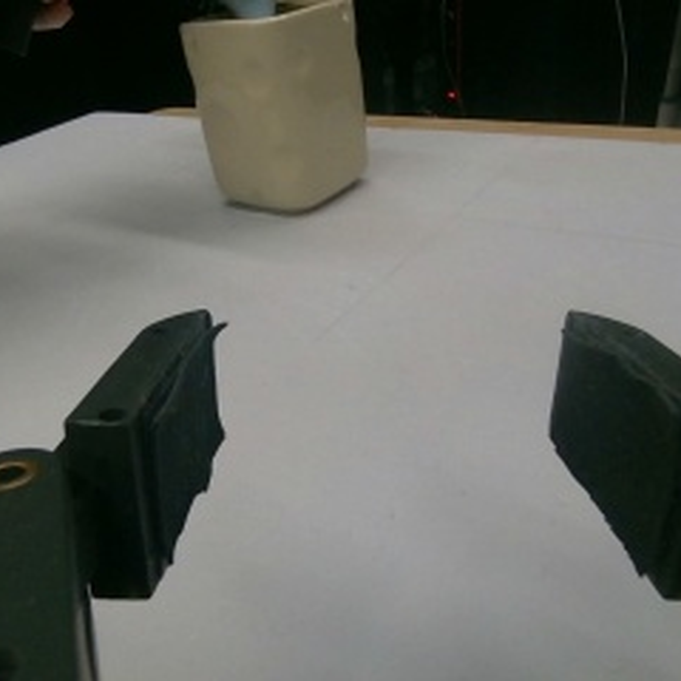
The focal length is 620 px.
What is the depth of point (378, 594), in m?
0.156
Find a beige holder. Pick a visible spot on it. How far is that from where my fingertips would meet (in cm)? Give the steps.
Where the fingertips would meet: at (385, 376), depth ≈ 11.2 cm
Beige holder: at (273, 66), depth ≈ 31.8 cm
Ahead = object depth - fingertip depth = 31.8 - 11.2 = 20.6 cm
Right of the fingertips ≈ -4.1 cm
Down from the fingertips ≈ -14.8 cm
Distance = sqrt(ahead^2 + right^2 + down^2) = sqrt(20.6^2 + (-4.1)^2 + (-14.8)^2) = 25.7 cm
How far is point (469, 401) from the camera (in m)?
0.213
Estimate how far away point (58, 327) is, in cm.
29.1
